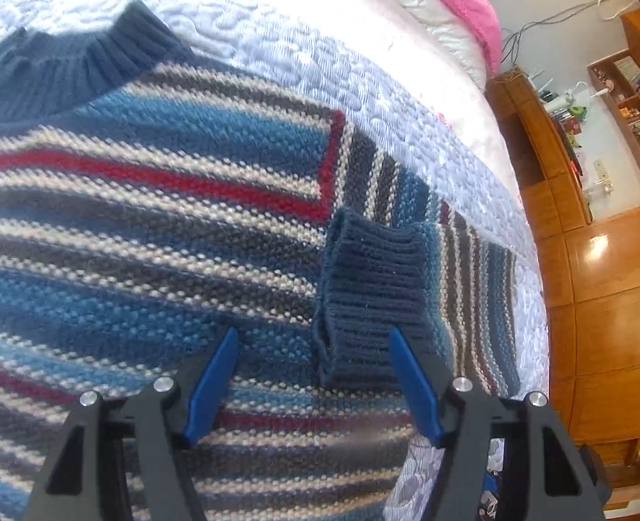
Query: When you look at this picture and think about how far things are from the camera, which would you say is nearer, pixel (404,412) or pixel (209,397)?
Result: pixel (209,397)
Query: When you look at this picture and think about how far things are from the camera, which would you say is nearer, pixel (410,303) or pixel (161,351)?
Result: pixel (161,351)
Query: When you look at this picture and think about how far things are from the camera, which would you say is nearer, pixel (212,48) or pixel (542,155)?
Result: pixel (212,48)
